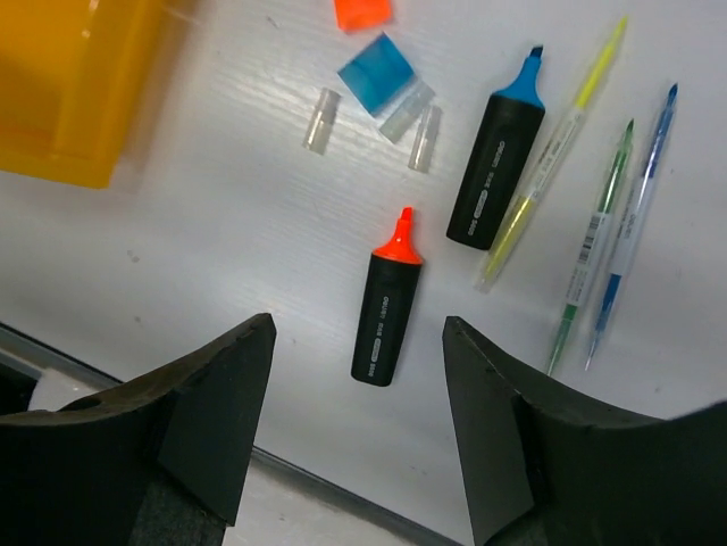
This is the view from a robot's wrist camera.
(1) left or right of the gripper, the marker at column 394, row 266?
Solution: right
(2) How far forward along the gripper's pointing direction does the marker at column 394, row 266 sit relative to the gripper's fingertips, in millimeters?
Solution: 69
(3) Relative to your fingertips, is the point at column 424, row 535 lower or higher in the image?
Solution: lower
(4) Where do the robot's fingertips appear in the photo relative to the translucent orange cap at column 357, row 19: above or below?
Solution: below
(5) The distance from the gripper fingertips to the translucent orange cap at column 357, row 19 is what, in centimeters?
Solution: 16
